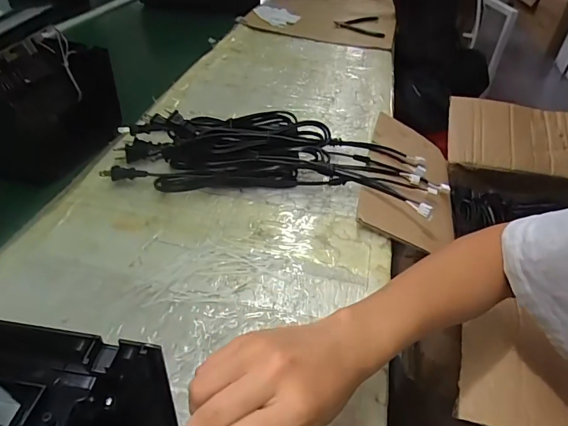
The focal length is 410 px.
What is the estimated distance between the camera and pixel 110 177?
0.534 meters

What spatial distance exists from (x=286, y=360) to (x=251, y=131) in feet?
1.312

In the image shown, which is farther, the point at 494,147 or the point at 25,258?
the point at 494,147

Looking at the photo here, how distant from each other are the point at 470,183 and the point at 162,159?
0.535 metres

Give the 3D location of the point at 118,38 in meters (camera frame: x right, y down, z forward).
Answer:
(-0.515, -0.547, 1.289)

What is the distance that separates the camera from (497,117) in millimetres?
793

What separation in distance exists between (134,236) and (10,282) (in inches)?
4.95

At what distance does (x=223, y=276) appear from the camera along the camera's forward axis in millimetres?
436

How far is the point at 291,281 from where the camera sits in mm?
437

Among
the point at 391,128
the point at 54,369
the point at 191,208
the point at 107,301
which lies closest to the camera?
the point at 54,369

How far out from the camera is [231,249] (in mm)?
463

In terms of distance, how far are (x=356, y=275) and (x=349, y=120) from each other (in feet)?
1.220

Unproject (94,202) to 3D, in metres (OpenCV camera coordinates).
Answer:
(-0.233, -0.013, 0.508)

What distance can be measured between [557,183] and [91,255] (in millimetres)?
754

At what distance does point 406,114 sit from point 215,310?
0.979 metres

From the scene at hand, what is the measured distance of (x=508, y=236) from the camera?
1.230ft

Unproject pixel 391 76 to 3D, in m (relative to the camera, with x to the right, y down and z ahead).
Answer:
(0.238, -0.303, 0.918)

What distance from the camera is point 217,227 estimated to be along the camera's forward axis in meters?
0.493

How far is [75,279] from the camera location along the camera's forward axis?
41.7 cm

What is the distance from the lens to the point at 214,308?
409 millimetres

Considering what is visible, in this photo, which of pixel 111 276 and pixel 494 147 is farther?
pixel 494 147

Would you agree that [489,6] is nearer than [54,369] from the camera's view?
No

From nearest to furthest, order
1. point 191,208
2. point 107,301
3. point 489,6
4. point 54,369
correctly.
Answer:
point 54,369
point 107,301
point 191,208
point 489,6
